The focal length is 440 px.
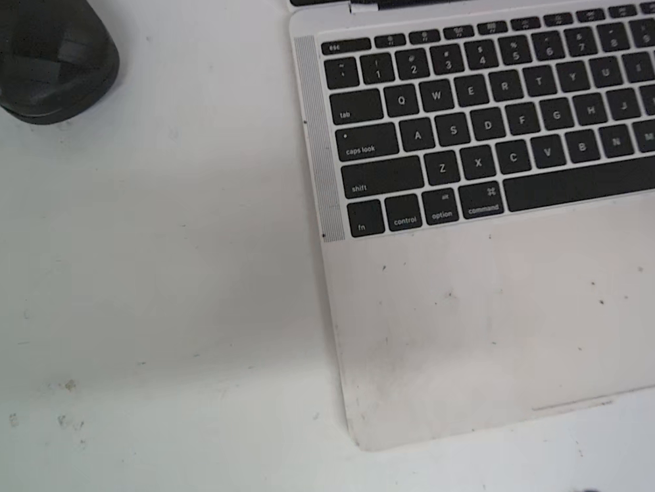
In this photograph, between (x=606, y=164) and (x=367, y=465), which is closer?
(x=367, y=465)

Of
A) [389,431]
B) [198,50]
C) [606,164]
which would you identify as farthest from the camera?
[198,50]

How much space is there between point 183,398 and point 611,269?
0.711 ft

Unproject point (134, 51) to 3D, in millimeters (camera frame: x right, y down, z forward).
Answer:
(-101, -96, 248)

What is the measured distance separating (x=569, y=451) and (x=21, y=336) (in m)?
0.26

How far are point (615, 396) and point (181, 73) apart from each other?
10.52 inches

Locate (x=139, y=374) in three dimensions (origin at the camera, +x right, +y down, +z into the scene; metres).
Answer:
(-0.087, 0.056, 0.213)

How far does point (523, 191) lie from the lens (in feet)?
0.73

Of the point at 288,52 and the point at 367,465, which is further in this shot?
the point at 288,52

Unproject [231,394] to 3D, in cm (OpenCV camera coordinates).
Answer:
(-4.4, 6.5, 20.9)

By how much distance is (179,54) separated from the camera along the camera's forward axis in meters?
0.25

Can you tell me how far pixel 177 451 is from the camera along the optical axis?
20.5 centimetres

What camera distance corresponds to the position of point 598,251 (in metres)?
0.21

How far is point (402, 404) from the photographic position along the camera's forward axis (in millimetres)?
202

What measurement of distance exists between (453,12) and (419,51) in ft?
0.10

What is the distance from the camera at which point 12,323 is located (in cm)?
21.9

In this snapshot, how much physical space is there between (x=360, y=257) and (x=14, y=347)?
6.55 inches

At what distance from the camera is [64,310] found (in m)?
0.22

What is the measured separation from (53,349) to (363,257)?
0.494 feet

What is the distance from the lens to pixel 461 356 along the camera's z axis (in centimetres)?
20.7

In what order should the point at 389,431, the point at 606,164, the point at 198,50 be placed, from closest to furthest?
1. the point at 389,431
2. the point at 606,164
3. the point at 198,50

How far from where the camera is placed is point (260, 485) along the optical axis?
0.20 meters

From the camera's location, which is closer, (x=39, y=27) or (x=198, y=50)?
(x=39, y=27)
